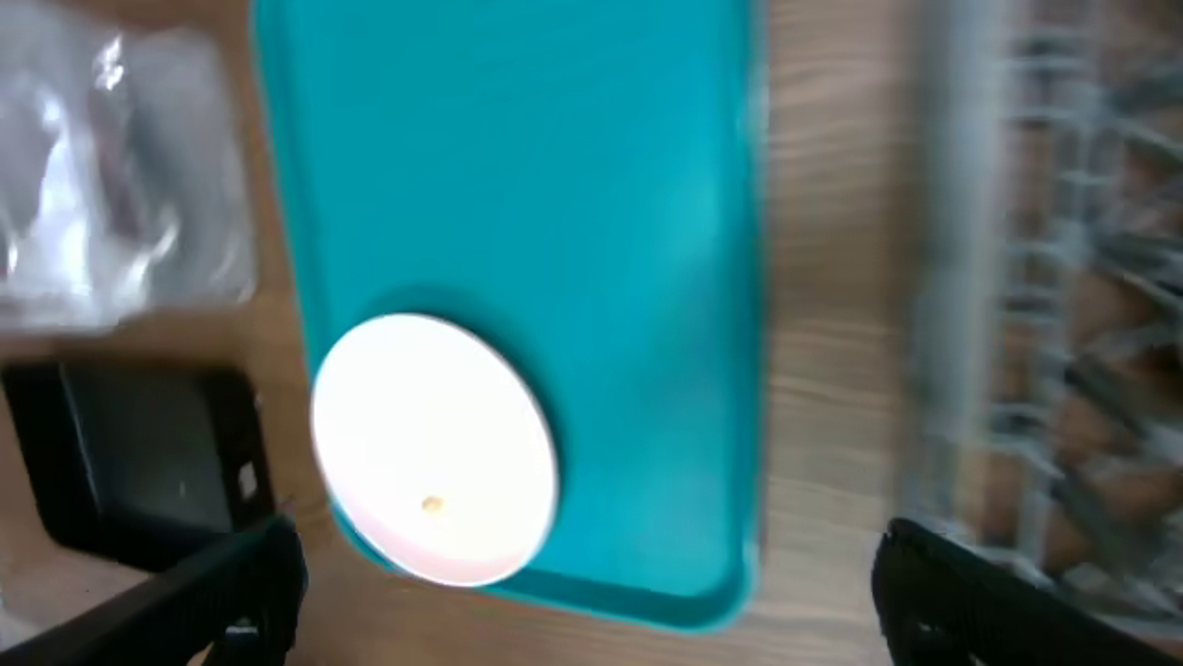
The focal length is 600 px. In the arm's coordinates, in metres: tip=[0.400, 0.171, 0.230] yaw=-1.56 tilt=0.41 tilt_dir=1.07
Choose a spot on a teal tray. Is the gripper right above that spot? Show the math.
Teal tray: at (514, 135)
Spot straight below the gripper: (750, 300)
Offset right in the image ≈ -0.135 m
Offset up in the image ≈ 0.084 m
Image right, in the arm's axes = (cos(yaw), sin(yaw)) = (cos(-1.56), sin(-1.56)) = (0.011, -1.000)
Image up, in the arm's axes = (-sin(yaw), cos(yaw)) = (1.000, 0.011)
Move = offset right × image right + offset up × image up = -0.135 × (0.011, -1.000) + 0.084 × (1.000, 0.011) = (0.083, 0.136) m
Target = tip + move = (0.400, 0.171) + (0.083, 0.136) = (0.483, 0.307) m
Distance to move = √(0.083² + 0.136²) = 0.159 m
Lined up (within 0.02 m)? 0.159 ≥ 0.02, so no
